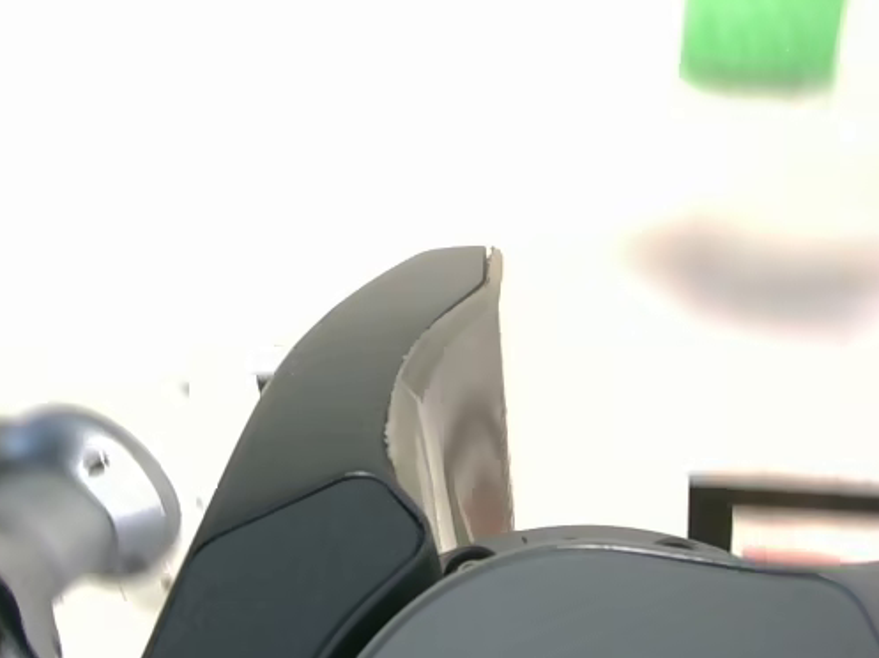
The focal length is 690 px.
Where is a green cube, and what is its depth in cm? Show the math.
Location: (766, 9)
Opposite edges: (685, 2), (842, 15)
Apparent size = sqrt((842 - 685)**2 + (15 - 2)**2) = 158 px
Actual size ~ 4.7 cm
Distance from the camera = focal length * actual size / apparent size = 690 * 4.7 / 158 = 20.5 cm
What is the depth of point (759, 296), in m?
0.250
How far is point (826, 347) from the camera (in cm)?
25.1
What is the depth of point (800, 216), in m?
0.237
